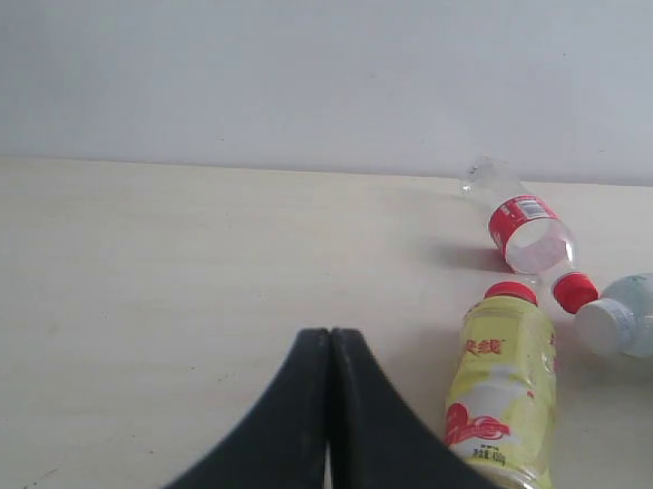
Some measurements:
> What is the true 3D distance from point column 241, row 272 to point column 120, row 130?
It's about 0.275 meters.
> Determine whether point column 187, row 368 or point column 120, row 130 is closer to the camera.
That's point column 187, row 368.
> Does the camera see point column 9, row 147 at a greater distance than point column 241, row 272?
yep
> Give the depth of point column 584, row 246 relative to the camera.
0.591 meters from the camera.
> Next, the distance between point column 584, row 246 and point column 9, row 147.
Somewhere around 0.655 meters.
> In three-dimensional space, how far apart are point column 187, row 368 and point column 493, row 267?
Roughly 0.306 meters.
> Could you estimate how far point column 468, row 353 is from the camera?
About 0.351 meters.
